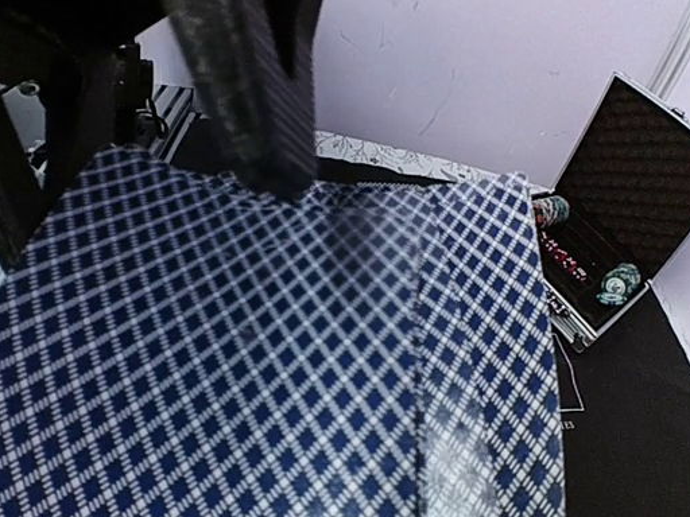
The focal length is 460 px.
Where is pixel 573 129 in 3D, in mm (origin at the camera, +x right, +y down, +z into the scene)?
(393, -223, 705)

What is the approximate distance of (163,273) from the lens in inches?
2.36

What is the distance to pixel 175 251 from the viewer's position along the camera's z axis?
2.47 inches

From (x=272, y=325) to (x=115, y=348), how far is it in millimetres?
21

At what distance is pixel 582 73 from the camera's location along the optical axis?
0.634 metres

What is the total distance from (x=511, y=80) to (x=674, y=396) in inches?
19.95

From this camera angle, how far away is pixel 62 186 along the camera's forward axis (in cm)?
7.3

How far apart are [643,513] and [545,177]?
599mm

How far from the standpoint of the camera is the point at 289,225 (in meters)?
0.069

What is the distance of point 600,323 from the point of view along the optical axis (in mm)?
449

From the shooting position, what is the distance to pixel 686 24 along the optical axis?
21.33 inches

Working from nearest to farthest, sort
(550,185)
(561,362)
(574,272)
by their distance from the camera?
(561,362), (574,272), (550,185)

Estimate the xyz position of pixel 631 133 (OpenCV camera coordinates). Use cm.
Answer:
(37.3, -16.4, 50.5)

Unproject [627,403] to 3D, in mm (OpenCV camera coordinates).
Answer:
(304, 151, 412)

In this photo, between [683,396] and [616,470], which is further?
[683,396]

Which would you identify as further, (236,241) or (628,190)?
(628,190)

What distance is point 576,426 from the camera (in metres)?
0.376

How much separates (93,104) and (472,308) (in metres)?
0.092

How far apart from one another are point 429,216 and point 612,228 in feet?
2.029

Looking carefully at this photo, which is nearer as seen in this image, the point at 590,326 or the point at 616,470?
the point at 616,470

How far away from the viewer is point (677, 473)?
35.9cm

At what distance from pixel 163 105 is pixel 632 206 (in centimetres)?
66.5

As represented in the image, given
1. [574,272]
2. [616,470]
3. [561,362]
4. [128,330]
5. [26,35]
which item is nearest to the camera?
[128,330]
